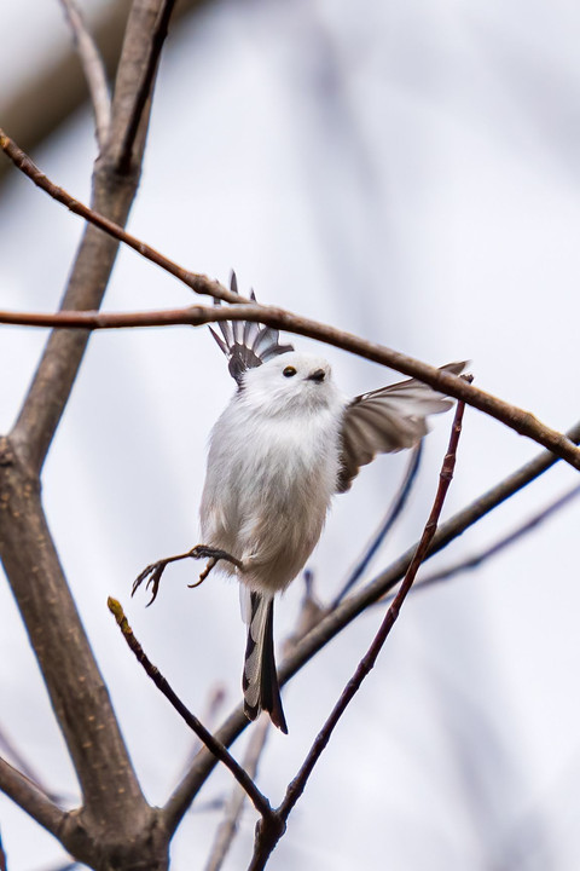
Compute the depth of the thin twig at 187,715 in camera coordinates. approx. 37.9 cm
Tell me the distance between the camera and the long-tailed tit. approx. 47.8 cm
what's the real distance the thin twig at 187,715 to the long-tailed tit at 289,473 approx. 11.5 cm
In this image, is the spot at pixel 285,484 over 80 cm away from the camera? no
Tell me if the spot at pixel 315,375 is beyond 100 cm from the camera. no
Would you say the spot at pixel 331,459 sits under 30 cm away from the camera? no
Distance from the spot at pixel 315,375 to the spot at pixel 285,484? approx. 4.0 cm
Camera distance of the spot at pixel 305,378? approx. 49.9 cm
